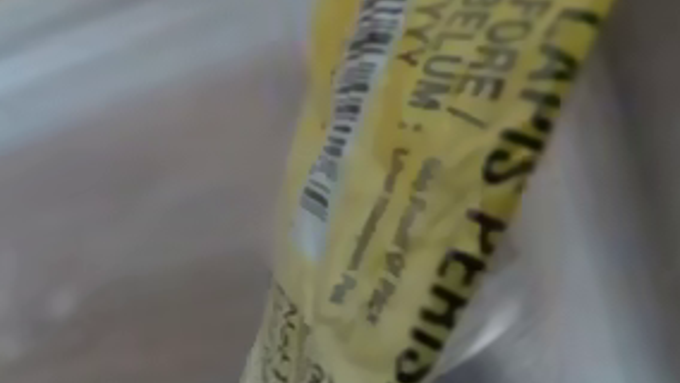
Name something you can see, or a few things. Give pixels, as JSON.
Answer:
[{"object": "yellow-green wrapper", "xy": [446, 171]}]

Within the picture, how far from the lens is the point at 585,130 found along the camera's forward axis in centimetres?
22.0

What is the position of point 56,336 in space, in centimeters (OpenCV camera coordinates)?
(-9.6, 4.9, 25.3)

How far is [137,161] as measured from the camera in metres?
0.244

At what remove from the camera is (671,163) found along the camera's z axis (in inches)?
8.58

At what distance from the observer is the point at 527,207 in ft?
0.733

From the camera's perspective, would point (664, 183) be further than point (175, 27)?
No

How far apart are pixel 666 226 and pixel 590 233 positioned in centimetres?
2.0

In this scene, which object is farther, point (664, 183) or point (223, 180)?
point (223, 180)

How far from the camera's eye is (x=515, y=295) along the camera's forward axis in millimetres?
226

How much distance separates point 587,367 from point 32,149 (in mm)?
184

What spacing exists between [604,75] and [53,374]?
19.5 cm

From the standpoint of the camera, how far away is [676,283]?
220 mm

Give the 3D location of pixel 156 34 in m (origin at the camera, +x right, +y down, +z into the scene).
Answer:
(-0.057, -0.049, 0.241)

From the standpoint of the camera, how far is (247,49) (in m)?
0.236

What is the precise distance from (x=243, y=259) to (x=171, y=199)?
0.098 ft

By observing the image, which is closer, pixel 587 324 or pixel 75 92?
pixel 587 324

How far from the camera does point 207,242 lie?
0.242 metres
